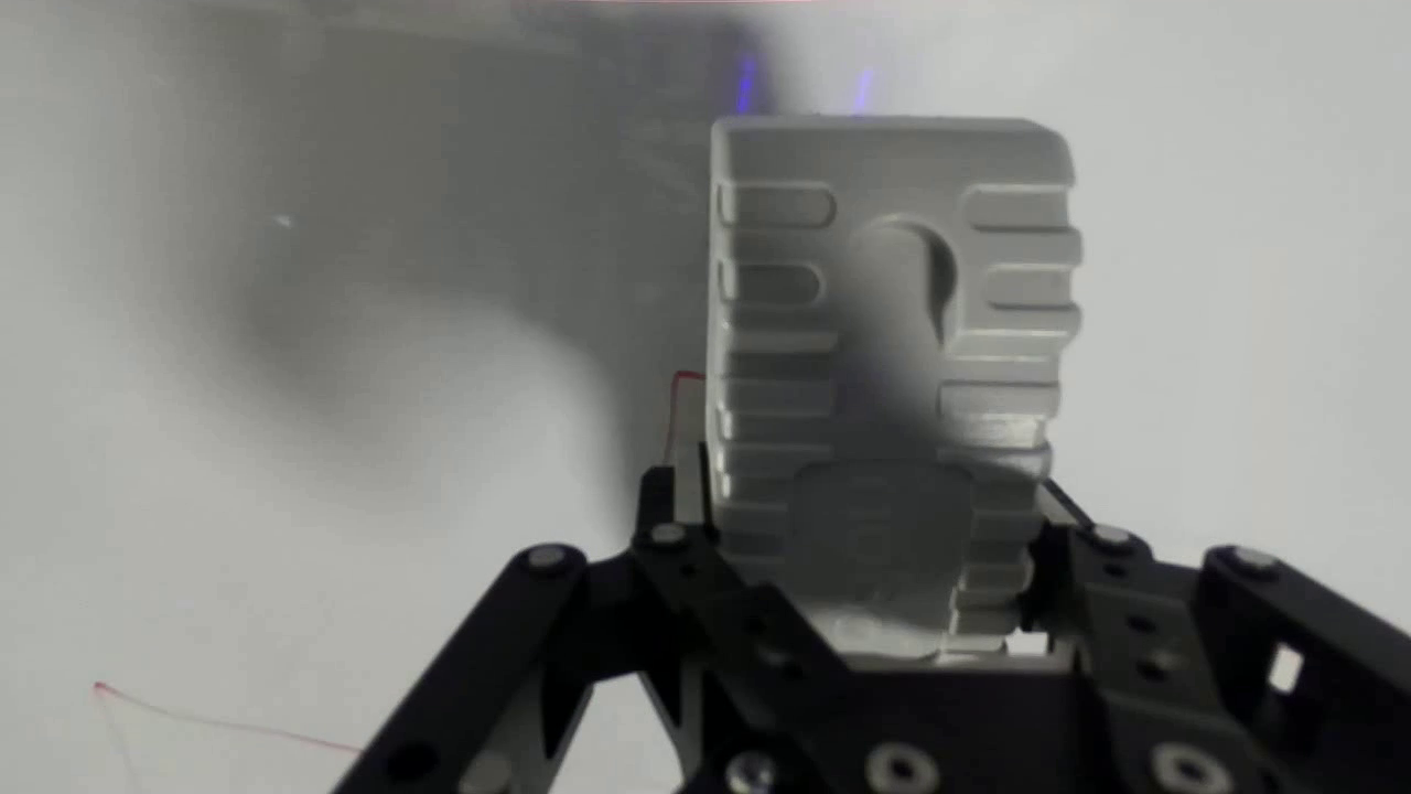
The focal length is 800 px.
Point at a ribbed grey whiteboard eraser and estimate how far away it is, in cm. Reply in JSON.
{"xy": [894, 238], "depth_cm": 11.9}
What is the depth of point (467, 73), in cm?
20.3
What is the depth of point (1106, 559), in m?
0.122
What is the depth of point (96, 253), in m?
0.207
